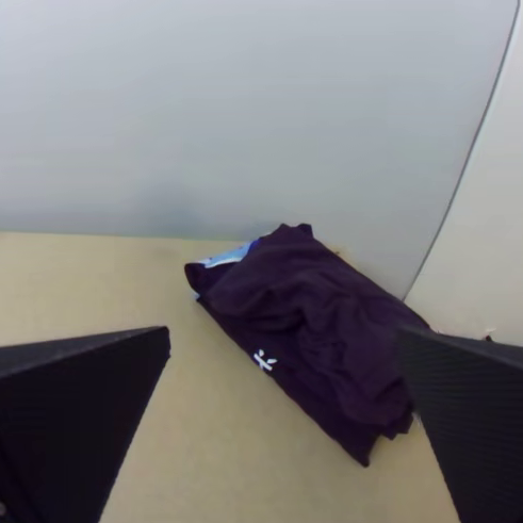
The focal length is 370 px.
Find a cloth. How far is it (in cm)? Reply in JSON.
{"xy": [304, 312], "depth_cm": 35.5}
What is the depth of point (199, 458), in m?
0.30
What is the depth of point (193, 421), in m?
0.33
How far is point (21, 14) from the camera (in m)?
0.34
